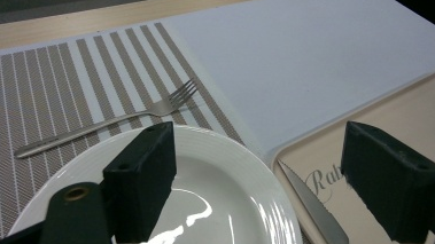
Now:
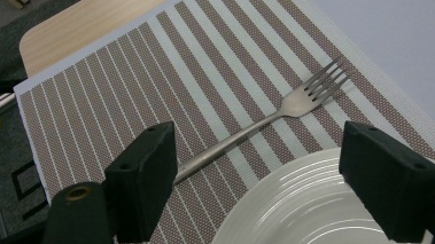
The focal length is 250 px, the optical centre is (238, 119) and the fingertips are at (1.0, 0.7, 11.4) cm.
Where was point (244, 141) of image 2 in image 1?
[115, 127]
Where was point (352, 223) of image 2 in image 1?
[177, 186]
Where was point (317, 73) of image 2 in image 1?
[179, 88]
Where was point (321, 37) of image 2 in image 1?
[189, 67]
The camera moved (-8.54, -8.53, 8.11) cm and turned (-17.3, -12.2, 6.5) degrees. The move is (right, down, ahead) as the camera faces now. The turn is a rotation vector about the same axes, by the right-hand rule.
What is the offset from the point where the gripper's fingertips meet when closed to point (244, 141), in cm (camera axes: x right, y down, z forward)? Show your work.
Same point in image 1: (115, 127)
Lens distortion: small
With the camera's turn undone = (115, 127) rotated by (17.3, 12.2, -6.5) degrees = (171, 63)
Disparity in y = 63 - 141 = -78 px
Pixels from centre = 63 - 119 = -56 px
Depth = (focal length · move down - pixels from centre · move ahead) / disparity = (250 · (-8.53) - (-56) · 8.11) / (-78) = (-2132.5 - (-454.16)) / (-78) = -1678.34 / (-78) = 21.5 cm
Right of the camera = (x - centre x) · depth / focal length = (244 - 238) · 21.5 / 250 = 0.5 cm
Down from the camera = (y - centre y) · depth / focal length = (141 - 119) · 21.5 / 250 = 1.9 cm
From the fingertips = (right, down, depth) - fingertips = (0.5, 1.9, 21.5) - (1.0, 0.7, 11.4) = (-0.5, 1.2, 10.1) cm
Is that point where the fingertips would close? no
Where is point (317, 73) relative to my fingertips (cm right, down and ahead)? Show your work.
Same point in image 1: (179, 88)
Lens distortion: small
With the camera's turn undone = (179, 88) rotated by (17.3, 12.2, -6.5) degrees = (223, 12)
Disparity in x = 223 - 317 = -94 px
Pixels from centre = 223 - 238 = -15 px
Depth = (focal length · move right - pixels from centre · move ahead) / disparity = (250 · (-8.54) - (-15) · 8.11) / (-94) = (-2135 - (-121.65)) / (-94) = -2013.35 / (-94) = 21.4 cm
Right of the camera = (x - centre x) · depth / focal length = (317 - 238) · 21.4 / 250 = 6.8 cm
Down from the camera = (y - centre y) · depth / focal length = (73 - 119) · 21.4 / 250 = -3.9 cm
From the fingertips = (right, down, depth) - fingertips = (6.8, -3.9, 21.4) - (1.0, 0.7, 11.4) = (5.8, -4.6, 10.0) cm
Is that point where the fingertips would close? no
